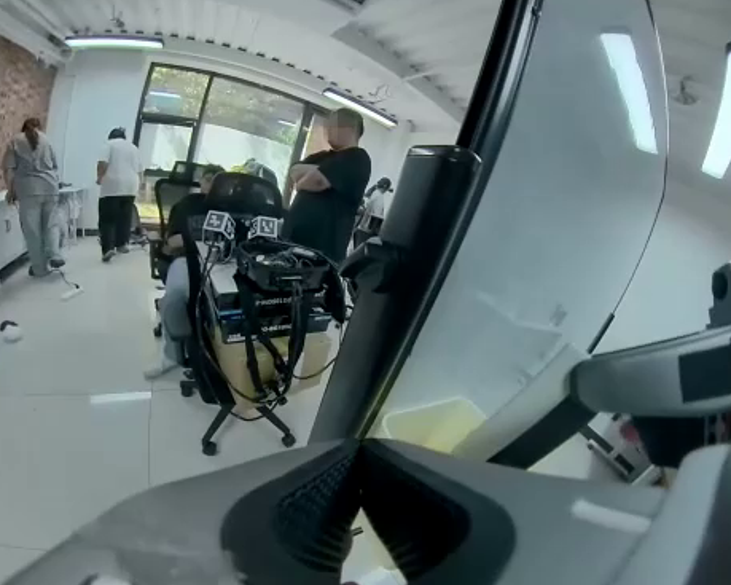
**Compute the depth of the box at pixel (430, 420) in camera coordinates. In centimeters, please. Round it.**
21

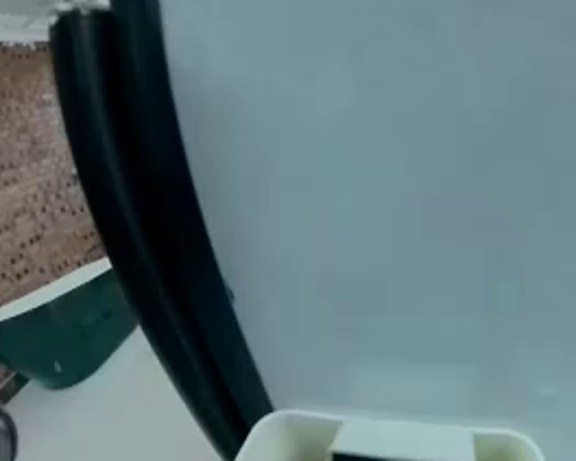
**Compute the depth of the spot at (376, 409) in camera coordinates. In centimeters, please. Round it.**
11

